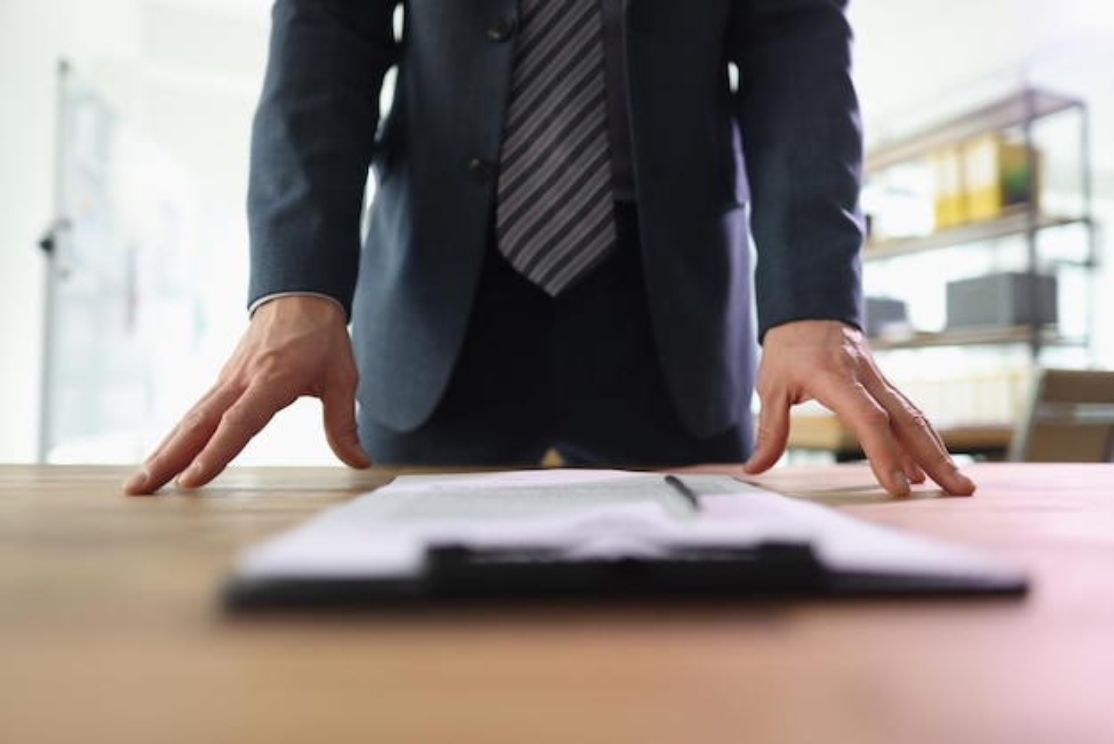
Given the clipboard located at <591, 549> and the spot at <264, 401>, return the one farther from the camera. spot at <264, 401>
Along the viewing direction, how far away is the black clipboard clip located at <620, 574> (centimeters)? 34.3
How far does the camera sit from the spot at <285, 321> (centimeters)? 48.8
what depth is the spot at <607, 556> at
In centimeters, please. 34.4
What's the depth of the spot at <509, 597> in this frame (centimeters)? 34.2
